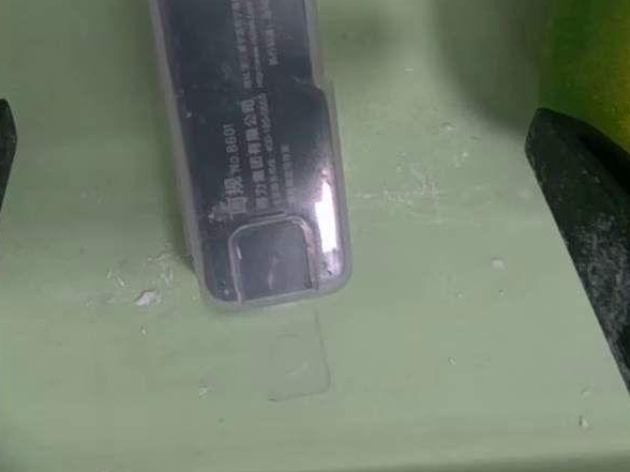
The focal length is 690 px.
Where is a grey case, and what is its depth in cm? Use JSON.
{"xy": [231, 37], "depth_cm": 14.3}
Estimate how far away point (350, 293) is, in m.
0.176
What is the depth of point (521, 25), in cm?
16.2
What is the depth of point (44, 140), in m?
0.160
